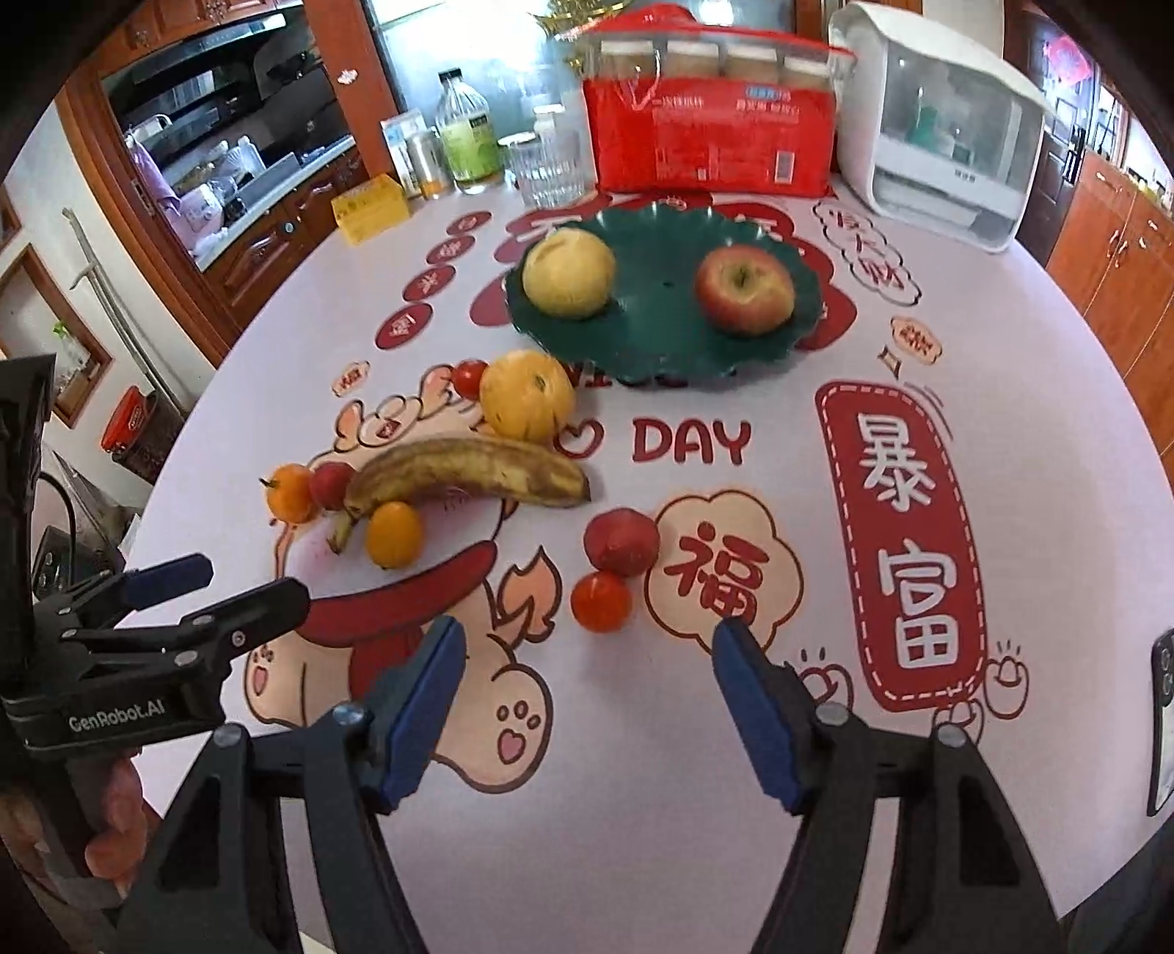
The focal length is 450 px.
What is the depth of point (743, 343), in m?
0.275
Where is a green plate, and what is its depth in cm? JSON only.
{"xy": [654, 329], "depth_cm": 29.5}
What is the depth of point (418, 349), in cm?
33.2
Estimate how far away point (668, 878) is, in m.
0.147
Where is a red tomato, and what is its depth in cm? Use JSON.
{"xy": [601, 601], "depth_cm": 19.2}
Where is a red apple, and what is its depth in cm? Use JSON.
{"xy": [743, 289], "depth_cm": 24.6}
